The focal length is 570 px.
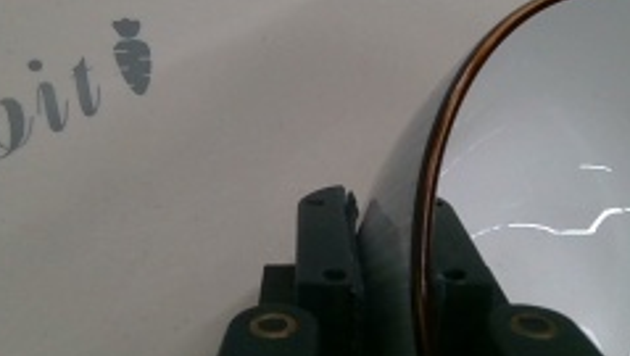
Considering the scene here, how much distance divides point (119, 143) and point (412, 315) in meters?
0.085

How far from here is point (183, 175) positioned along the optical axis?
0.429 ft

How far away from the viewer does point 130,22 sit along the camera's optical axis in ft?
0.457

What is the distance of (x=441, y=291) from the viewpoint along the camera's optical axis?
68 millimetres

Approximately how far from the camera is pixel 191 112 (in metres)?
0.137

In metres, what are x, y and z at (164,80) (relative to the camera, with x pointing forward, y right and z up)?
(0.137, -0.036, 0.023)

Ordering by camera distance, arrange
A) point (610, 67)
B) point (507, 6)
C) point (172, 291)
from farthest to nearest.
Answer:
point (507, 6) > point (172, 291) > point (610, 67)

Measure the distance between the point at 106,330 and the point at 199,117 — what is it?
2.08 inches

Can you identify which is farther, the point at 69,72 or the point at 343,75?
the point at 343,75

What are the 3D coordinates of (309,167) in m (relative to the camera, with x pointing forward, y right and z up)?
(0.143, -0.001, 0.002)

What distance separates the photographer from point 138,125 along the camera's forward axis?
13.1cm

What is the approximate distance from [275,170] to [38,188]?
0.053 metres

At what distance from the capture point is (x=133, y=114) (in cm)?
13.1

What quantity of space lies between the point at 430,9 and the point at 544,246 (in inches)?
3.29

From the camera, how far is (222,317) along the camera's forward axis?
0.123 m

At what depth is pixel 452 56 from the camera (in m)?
0.172

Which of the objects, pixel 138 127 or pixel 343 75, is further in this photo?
pixel 343 75

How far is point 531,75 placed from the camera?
0.334 feet

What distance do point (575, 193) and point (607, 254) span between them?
0.016 m

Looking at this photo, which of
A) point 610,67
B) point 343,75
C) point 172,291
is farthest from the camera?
point 343,75

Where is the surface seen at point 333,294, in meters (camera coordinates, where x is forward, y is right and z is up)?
(0.073, 0.002, -0.015)

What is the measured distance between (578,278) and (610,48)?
0.181 ft

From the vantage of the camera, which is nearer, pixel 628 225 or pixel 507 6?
pixel 628 225
